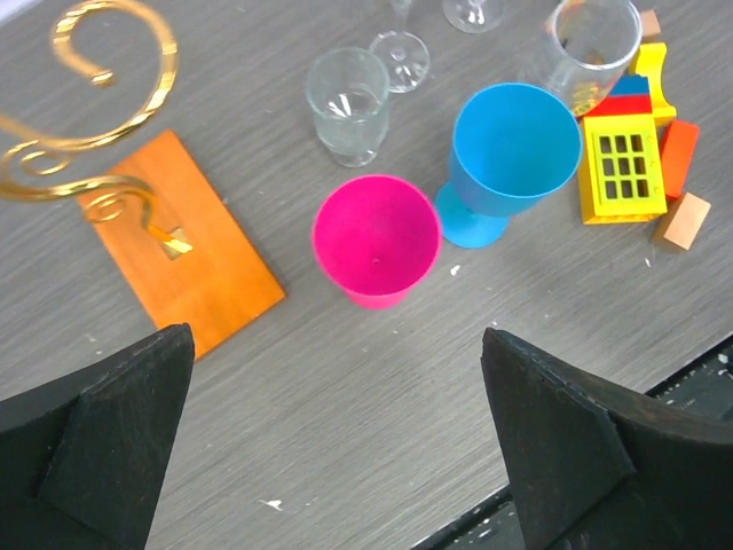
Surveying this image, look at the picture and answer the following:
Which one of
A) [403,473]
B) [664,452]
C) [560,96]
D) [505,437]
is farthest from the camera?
[403,473]

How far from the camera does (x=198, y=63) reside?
52.5 cm

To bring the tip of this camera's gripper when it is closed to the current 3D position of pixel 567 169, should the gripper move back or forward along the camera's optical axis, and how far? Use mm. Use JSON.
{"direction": "forward", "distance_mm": 190}

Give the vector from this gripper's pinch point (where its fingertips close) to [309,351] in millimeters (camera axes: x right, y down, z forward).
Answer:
(-46, 55, 330)

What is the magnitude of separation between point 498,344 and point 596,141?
406 millimetres

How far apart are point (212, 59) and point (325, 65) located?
18.8 centimetres

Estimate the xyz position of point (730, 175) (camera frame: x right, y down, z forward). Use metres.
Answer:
(0.356, -0.097, 0.497)

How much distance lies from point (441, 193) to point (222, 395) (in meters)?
0.293

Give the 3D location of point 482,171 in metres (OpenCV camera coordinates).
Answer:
(0.098, -0.088, 0.425)

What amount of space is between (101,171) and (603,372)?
542 mm

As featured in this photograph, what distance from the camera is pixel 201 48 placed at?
1.732 ft

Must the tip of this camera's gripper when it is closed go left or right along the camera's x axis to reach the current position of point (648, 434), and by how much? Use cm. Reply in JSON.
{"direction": "right", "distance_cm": 5.0}

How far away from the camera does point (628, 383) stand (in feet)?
1.544

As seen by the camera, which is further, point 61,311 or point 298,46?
point 298,46

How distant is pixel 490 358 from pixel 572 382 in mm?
43

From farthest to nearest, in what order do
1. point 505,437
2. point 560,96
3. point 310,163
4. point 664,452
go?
point 310,163, point 560,96, point 505,437, point 664,452

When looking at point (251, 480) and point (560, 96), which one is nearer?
point (560, 96)

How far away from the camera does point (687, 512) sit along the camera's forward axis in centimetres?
6.3

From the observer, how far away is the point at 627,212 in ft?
1.508

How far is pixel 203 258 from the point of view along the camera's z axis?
474mm

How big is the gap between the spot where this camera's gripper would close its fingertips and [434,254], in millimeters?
188

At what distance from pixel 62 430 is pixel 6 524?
0.052ft

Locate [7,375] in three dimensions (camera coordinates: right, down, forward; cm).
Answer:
(-36.4, 10.2, 48.1)

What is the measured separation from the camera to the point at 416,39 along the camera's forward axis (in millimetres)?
522

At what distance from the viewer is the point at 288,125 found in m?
0.513

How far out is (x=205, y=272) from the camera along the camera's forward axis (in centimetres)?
47.2
